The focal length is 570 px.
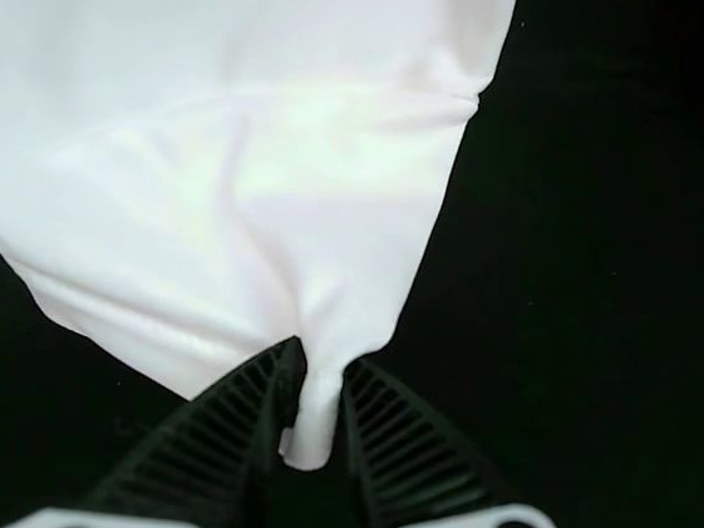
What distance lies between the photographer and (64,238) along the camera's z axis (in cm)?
17.3

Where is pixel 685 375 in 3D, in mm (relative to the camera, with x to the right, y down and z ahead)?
(118, 40, 207)

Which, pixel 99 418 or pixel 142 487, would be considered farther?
pixel 99 418

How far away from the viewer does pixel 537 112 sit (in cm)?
17.1

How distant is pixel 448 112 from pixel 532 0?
37 mm

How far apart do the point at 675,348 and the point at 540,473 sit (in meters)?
0.069

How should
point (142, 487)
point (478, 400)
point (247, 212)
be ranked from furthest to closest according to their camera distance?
point (478, 400) > point (247, 212) > point (142, 487)

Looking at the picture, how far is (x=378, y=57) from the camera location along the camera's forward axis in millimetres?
161

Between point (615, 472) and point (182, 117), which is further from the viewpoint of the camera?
point (615, 472)

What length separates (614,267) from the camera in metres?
0.191

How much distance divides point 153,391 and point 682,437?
0.197 metres

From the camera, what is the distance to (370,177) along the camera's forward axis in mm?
167

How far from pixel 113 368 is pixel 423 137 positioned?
13.6 cm

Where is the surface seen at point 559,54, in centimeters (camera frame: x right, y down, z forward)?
(5.9, -6.0, 16.5)

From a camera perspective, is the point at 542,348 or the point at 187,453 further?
the point at 542,348

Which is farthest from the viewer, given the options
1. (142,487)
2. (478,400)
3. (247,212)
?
(478,400)

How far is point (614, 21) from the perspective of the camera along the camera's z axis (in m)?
0.162

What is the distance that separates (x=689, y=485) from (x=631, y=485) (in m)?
0.023

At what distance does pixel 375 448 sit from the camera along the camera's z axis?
0.098m

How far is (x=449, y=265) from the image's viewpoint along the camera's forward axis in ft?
0.623

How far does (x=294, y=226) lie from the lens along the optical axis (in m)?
0.165

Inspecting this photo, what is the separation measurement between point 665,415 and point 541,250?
0.084 m

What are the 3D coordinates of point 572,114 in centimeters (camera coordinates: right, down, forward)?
(6.5, -4.4, 17.2)
